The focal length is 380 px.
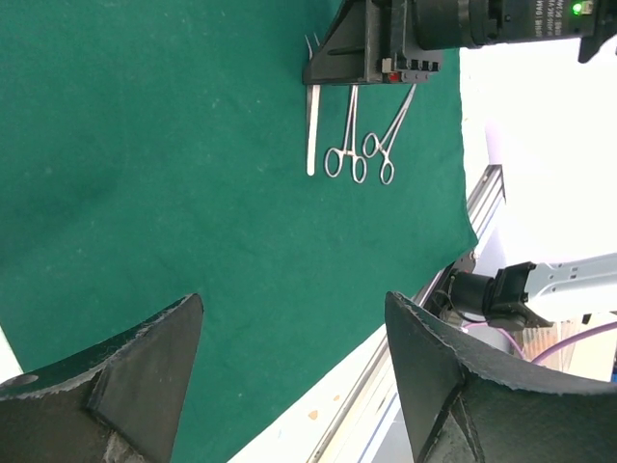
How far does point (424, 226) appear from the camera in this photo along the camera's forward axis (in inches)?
20.82

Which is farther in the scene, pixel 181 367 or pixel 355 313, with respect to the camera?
pixel 355 313

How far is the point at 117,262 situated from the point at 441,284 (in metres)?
0.485

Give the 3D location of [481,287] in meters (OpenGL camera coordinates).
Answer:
(0.248, -0.079, -0.556)

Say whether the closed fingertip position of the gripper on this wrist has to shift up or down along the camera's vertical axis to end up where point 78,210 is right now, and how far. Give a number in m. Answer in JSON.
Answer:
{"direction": "up", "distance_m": 0.038}

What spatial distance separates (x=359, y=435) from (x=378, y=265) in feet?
0.709

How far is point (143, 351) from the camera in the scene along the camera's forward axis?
9.3 centimetres

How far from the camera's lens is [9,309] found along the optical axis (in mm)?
195

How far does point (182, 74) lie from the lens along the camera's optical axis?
0.249 meters

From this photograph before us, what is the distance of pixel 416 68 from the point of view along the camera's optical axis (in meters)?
0.275

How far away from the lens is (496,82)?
636 millimetres

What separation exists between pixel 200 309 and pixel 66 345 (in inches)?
5.07

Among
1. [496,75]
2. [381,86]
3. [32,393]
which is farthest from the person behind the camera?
[496,75]

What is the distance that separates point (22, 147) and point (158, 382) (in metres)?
0.164

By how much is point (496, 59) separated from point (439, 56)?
1.323ft

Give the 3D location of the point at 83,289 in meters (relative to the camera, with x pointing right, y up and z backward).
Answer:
(-0.137, -0.033, -0.220)

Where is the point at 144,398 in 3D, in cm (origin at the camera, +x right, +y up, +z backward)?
(-4.3, -4.1, -9.4)

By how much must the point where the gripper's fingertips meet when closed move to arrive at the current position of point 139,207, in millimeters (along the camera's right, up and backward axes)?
(-104, 41, -90)

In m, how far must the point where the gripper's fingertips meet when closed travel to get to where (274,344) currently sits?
0.208

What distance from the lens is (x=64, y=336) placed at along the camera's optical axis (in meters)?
0.215

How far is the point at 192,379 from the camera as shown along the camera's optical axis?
280 millimetres

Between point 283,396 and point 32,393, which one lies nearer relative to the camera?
point 32,393

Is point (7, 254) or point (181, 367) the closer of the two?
point (181, 367)

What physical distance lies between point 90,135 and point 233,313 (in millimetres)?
163

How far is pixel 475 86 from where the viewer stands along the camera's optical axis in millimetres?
618

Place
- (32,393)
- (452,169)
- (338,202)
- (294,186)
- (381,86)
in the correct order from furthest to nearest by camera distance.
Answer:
(452,169), (381,86), (338,202), (294,186), (32,393)

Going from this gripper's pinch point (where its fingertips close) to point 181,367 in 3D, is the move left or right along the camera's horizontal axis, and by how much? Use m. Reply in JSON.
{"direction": "left", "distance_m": 0.035}
